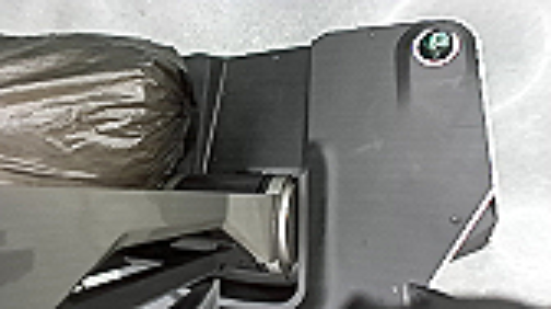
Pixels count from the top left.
What's the range from the camera to the spot at x=50, y=166?
A. 6.0 centimetres
B. 26.8 centimetres
C. 12.7 centimetres
D. 56.4 centimetres
B.
Looking at this photo, is the spot at x=96, y=152 farther from the camera than the spot at x=313, y=264?
A. Yes
B. No
B.
Distance from camera: which is greater, the spot at x=93, y=264 or the spot at x=332, y=284?
A. the spot at x=332, y=284
B. the spot at x=93, y=264
A.
At what distance from the camera does the spot at x=421, y=238 appear?
A. 16.6 centimetres
B. 75.7 centimetres
C. 35.5 centimetres
D. 7.8 centimetres
C.
